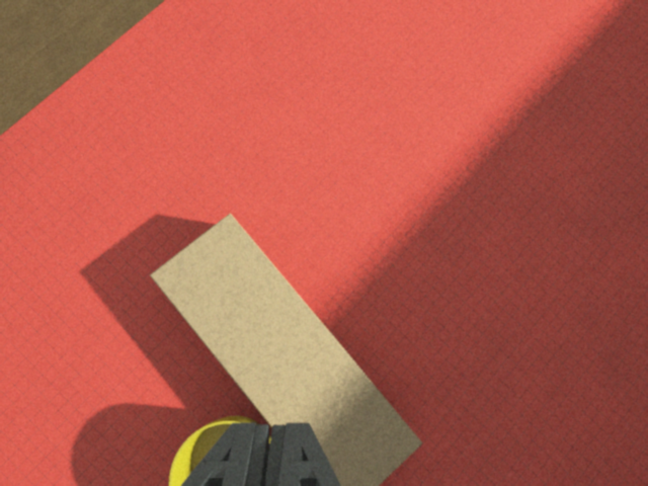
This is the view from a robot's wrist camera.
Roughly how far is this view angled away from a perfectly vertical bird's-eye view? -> 12°.
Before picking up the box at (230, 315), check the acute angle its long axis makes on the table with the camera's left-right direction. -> 50°.
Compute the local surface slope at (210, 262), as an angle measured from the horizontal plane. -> 0°.
